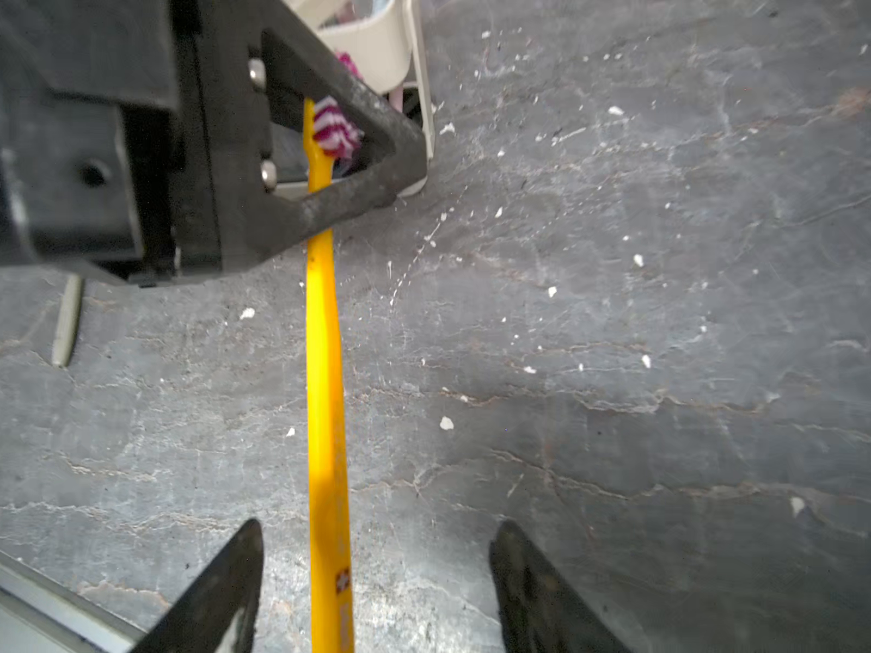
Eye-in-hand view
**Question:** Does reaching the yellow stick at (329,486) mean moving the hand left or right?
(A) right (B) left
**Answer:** B

